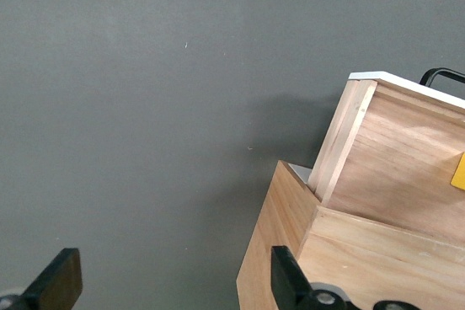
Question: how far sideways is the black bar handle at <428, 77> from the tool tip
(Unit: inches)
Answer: right 11.6in

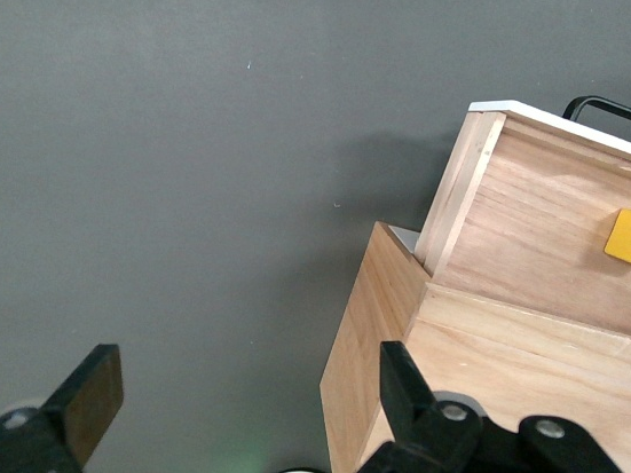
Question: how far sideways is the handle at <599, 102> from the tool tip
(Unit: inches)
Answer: right 11.8in

